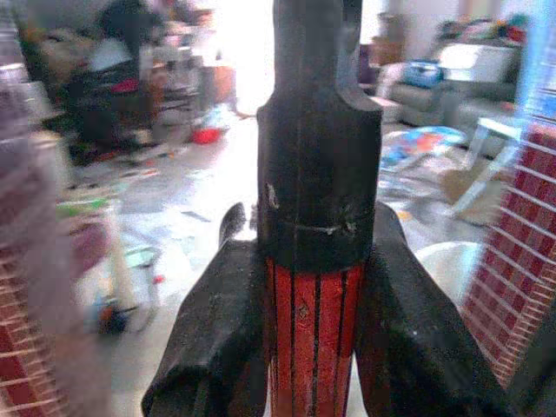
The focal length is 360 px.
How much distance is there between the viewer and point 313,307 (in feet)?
0.239

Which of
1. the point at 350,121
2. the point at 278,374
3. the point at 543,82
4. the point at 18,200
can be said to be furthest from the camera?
the point at 543,82

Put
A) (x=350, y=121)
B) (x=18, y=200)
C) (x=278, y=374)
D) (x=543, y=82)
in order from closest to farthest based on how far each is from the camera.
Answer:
1. (x=350, y=121)
2. (x=278, y=374)
3. (x=18, y=200)
4. (x=543, y=82)

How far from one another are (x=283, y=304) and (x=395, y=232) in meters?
0.030

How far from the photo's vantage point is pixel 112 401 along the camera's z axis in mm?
886

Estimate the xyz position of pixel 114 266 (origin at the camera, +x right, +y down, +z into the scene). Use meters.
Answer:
(-0.494, 0.169, 1.059)

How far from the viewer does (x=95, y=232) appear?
854mm

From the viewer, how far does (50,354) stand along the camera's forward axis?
471 mm

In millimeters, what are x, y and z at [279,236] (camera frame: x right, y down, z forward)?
(0, 5, 68)

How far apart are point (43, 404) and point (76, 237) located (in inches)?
17.12

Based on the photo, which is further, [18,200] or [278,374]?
[18,200]

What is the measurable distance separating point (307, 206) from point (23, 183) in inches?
18.41

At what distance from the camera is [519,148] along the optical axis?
0.689 meters

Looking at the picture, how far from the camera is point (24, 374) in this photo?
45.9 cm

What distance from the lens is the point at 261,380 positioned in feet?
0.220

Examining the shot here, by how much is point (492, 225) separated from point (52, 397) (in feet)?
2.857

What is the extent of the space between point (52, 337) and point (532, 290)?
0.837m

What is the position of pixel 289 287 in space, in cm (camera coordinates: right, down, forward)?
(0.3, 1.6, 7.2)

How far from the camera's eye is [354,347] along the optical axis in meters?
0.078

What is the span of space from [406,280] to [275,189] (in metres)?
0.029

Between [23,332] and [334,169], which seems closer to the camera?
[334,169]

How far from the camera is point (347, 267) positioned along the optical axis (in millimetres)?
68

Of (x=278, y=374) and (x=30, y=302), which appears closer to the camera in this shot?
(x=278, y=374)
